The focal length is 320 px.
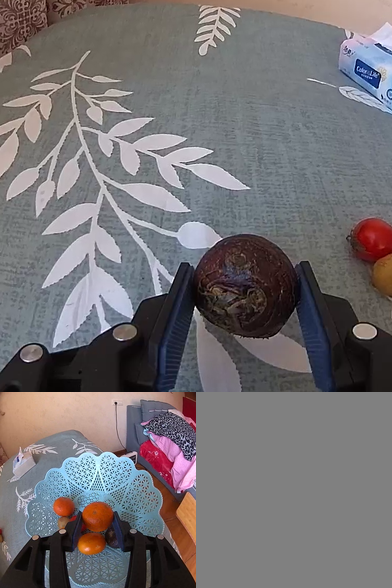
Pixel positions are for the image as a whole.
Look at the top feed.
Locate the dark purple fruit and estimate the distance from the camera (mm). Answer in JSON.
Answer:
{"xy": [245, 286], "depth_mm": 99}

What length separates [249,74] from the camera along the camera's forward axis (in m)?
0.325

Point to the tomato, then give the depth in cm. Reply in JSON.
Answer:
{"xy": [375, 239], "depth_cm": 15.5}

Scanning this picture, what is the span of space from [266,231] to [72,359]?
0.132 meters

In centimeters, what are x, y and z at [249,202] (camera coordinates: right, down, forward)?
(3.3, 0.4, 19.7)

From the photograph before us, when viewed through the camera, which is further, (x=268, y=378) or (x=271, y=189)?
(x=271, y=189)

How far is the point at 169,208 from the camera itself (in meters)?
0.190

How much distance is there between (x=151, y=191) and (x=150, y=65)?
188 mm

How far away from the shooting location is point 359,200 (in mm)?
202

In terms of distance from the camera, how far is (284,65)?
355 mm

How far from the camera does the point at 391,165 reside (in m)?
0.233

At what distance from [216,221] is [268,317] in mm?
89

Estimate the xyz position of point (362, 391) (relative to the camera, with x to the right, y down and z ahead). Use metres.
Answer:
(0.038, 0.048, 0.059)

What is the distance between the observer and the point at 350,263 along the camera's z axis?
16.5cm

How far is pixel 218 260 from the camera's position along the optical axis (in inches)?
4.17

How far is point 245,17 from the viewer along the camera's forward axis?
432 mm

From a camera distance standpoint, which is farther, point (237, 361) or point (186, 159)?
point (186, 159)

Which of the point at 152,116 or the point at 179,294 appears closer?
the point at 179,294

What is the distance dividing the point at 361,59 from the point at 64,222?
36.0 centimetres
